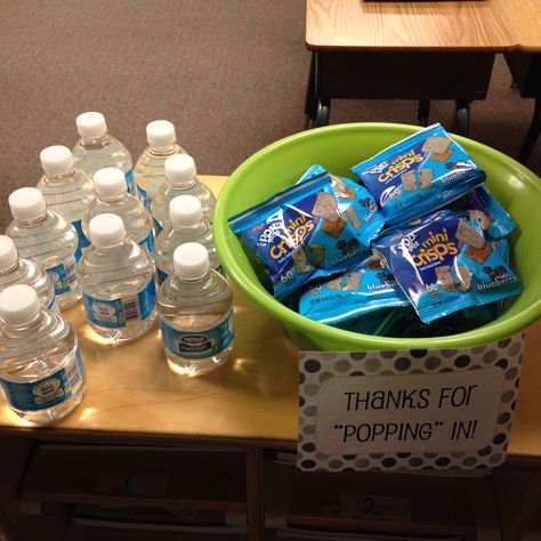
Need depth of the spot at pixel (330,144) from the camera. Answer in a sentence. It's roughly 0.937 m from the lens.
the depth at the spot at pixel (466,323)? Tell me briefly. About 0.836 m from the camera.
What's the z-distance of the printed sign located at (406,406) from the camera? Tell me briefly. Somewhere near 0.751 m.
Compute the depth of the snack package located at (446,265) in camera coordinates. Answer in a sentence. I'd estimate 0.826 m.
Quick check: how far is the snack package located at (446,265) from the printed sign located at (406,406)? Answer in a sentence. It's about 0.137 m.
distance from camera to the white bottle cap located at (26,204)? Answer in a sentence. It's 0.830 m away.
